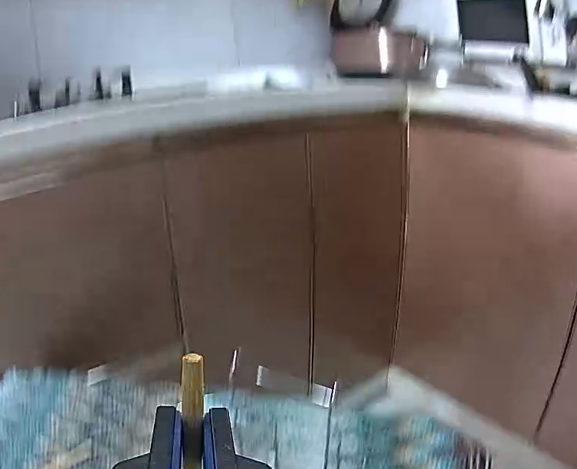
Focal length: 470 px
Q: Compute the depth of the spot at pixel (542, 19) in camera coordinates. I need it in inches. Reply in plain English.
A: The z-distance from the camera to the spot at pixel (542, 19) is 37.6 in.
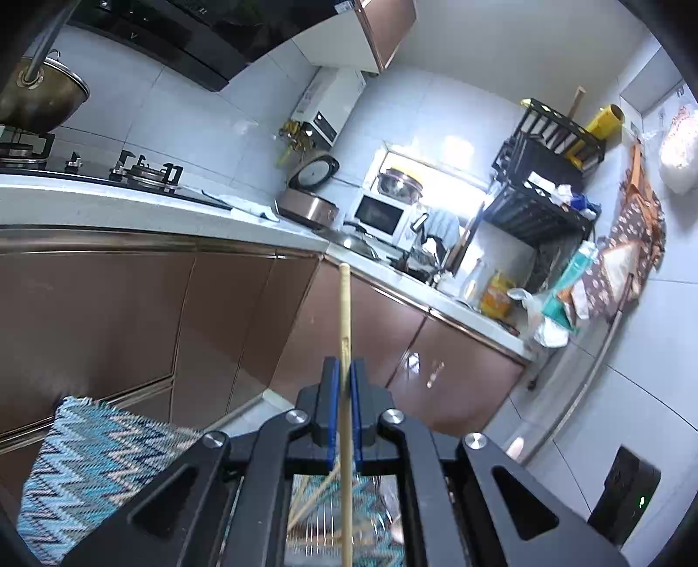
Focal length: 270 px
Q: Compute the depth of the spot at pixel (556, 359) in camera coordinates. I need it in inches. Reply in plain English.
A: The z-distance from the camera to the spot at pixel (556, 359) is 25.4 in.
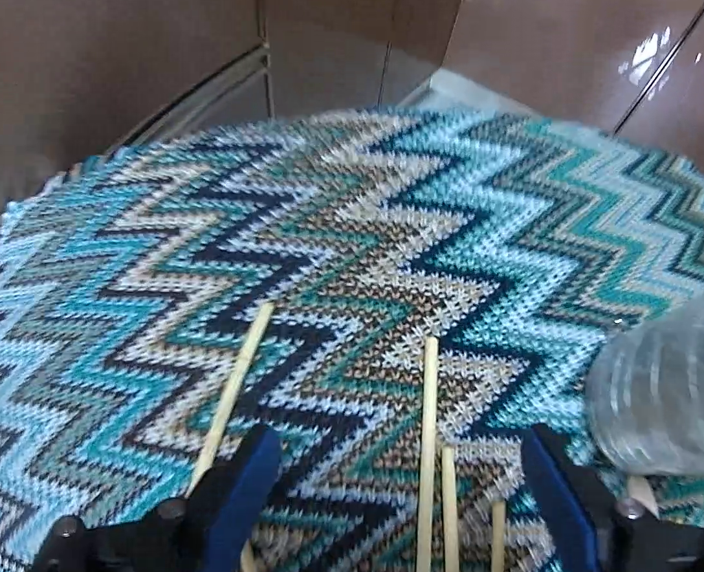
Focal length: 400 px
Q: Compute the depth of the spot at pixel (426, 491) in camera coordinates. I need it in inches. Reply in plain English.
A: The z-distance from the camera to the spot at pixel (426, 491) is 5.7 in.
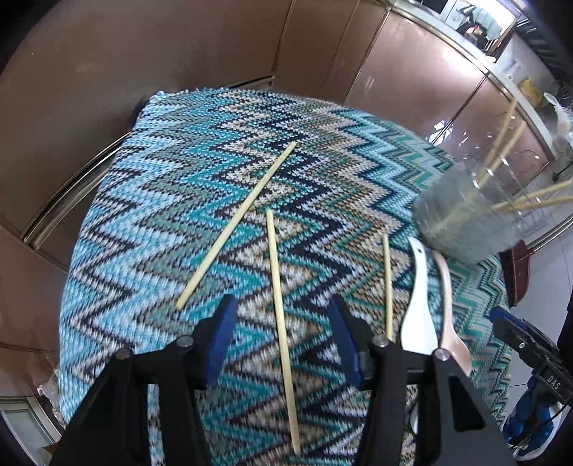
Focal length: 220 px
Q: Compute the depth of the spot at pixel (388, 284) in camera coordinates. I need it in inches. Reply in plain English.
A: The z-distance from the camera to the spot at pixel (388, 284) is 7.0 in.
